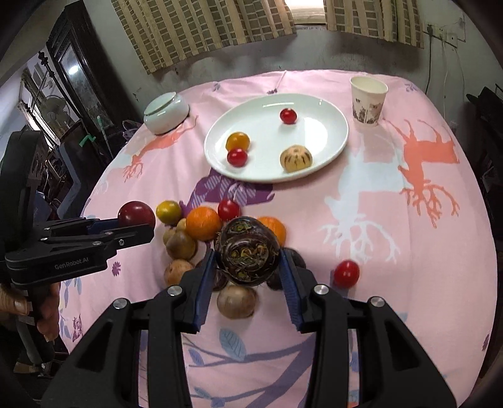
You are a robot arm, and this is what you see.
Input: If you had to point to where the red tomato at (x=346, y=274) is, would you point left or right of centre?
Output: Right.
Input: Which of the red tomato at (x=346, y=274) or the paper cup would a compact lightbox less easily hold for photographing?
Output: The paper cup.
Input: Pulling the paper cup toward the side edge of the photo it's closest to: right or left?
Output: Right.
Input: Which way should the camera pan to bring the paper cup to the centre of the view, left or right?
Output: Right.
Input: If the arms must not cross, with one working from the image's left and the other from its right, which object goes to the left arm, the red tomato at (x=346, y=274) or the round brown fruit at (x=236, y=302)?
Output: The round brown fruit.
